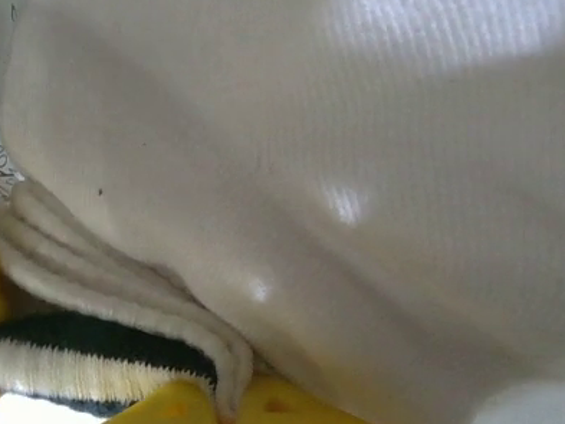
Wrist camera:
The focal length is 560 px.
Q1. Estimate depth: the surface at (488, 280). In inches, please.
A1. 3.0 in

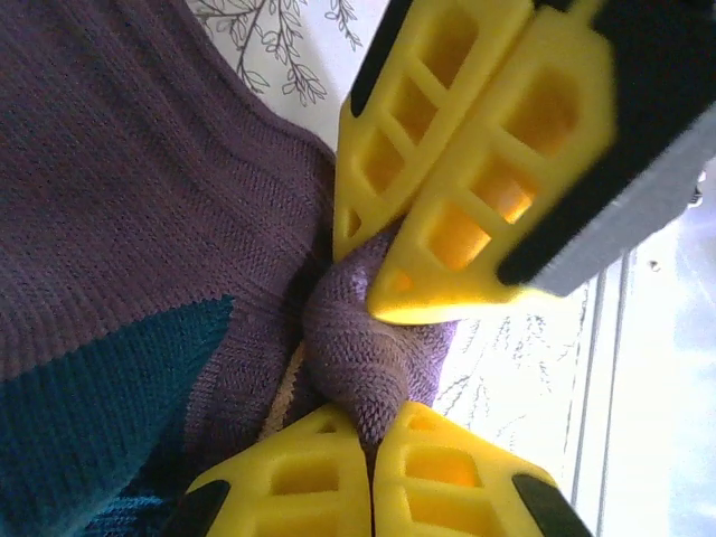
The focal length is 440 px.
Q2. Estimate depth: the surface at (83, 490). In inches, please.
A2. 2.6 in

